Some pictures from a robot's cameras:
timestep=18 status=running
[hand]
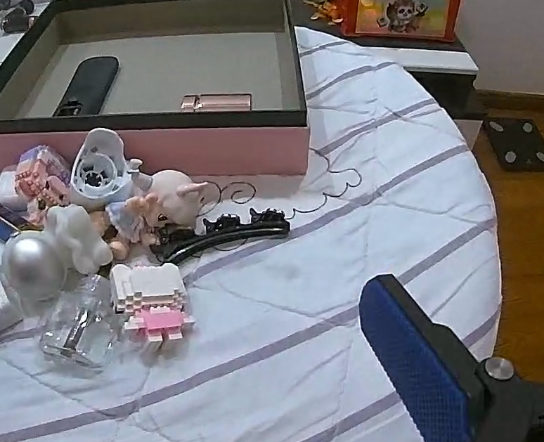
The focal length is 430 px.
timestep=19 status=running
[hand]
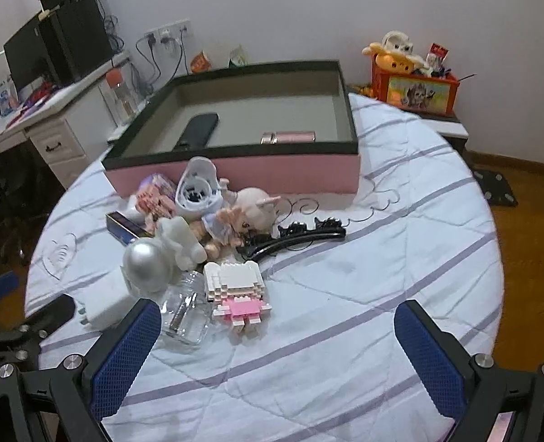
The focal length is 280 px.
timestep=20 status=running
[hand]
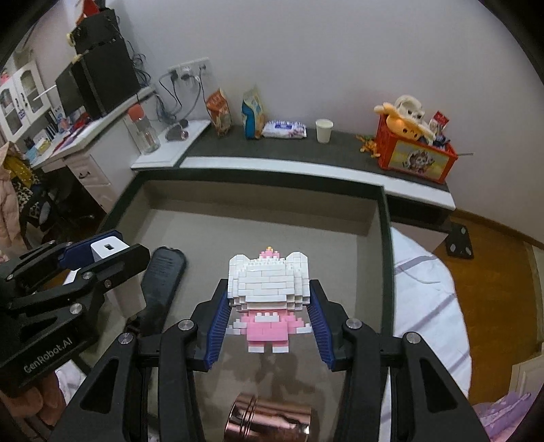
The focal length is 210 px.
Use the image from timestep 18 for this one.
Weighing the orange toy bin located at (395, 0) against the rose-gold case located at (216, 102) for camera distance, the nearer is the rose-gold case.
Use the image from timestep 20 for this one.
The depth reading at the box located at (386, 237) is 14.8 cm.
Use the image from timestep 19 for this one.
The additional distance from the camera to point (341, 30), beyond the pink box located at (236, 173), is 65.8 cm.
